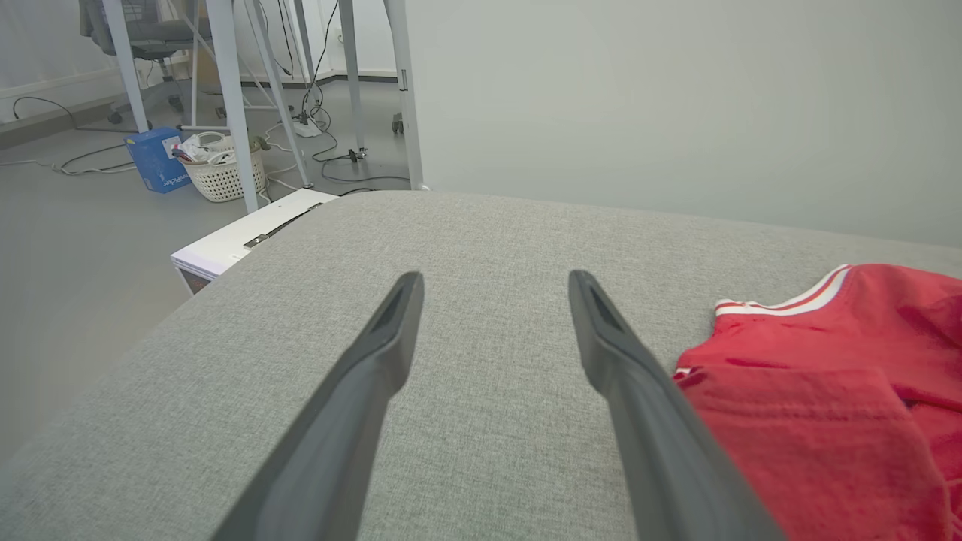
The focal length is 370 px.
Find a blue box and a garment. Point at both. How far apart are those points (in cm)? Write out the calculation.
Blue box: pixel (161, 170), depth ≈ 122.4 cm
Garment: pixel (820, 382), depth ≈ 18.1 cm
Gap in the image plane ≈ 132.0 cm
Depth gap = 122.4 - 18.1 = 104.3 cm
Distance = √(gap in the image plane² + depth gap²) = √(132.0² + 104.3²) = 168.2 cm
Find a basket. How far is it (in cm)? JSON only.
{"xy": [215, 179], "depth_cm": 115.4}
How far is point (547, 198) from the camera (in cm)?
67.2
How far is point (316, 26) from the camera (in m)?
2.445
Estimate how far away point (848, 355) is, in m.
0.208
